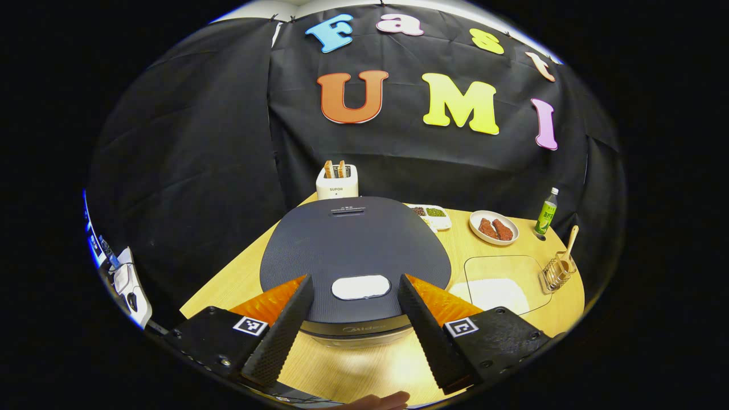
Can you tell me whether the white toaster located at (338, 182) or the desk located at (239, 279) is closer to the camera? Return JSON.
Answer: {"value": "desk"}
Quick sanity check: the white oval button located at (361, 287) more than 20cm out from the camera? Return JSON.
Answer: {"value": false}
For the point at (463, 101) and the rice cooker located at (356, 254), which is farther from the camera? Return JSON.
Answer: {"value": "point at (463, 101)"}
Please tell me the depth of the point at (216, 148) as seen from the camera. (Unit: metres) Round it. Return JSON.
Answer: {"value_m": 0.52}
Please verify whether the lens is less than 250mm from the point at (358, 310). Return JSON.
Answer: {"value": true}
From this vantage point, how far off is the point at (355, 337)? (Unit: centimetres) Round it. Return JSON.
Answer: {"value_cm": 13}
